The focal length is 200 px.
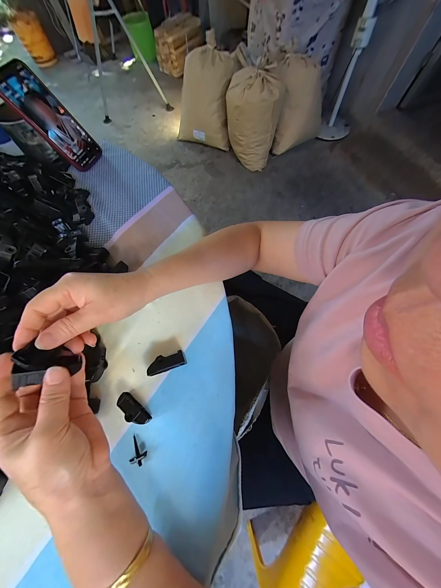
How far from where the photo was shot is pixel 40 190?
0.372 m

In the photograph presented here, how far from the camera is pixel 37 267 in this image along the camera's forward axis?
0.274 meters

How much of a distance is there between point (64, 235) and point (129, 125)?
2436mm

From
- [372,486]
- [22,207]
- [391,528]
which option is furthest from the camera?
[22,207]

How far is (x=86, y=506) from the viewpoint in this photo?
153mm

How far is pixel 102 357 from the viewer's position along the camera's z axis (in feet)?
0.886

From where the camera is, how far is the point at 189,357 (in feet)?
0.927

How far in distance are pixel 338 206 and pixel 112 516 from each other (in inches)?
67.73

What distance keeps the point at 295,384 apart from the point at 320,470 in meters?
0.111

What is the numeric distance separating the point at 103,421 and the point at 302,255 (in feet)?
1.070

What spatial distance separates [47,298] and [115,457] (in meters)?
0.194

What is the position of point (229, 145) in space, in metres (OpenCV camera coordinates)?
(0.071, -1.200, 1.649)

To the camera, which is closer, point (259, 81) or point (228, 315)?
point (228, 315)

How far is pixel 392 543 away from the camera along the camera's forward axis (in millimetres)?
137

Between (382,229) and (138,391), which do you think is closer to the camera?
(382,229)

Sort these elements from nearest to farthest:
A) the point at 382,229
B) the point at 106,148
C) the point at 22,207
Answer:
the point at 382,229
the point at 22,207
the point at 106,148

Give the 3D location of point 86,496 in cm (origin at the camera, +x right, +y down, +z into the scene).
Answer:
(-10.2, 15.5, 15.6)

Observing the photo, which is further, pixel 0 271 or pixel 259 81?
pixel 259 81

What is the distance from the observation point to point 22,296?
249 mm

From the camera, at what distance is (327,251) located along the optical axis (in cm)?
24.8

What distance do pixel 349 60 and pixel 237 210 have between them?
4.805 ft

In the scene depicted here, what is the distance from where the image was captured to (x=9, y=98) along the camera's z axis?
344mm

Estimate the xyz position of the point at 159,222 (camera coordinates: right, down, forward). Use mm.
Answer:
(-110, -129, 366)
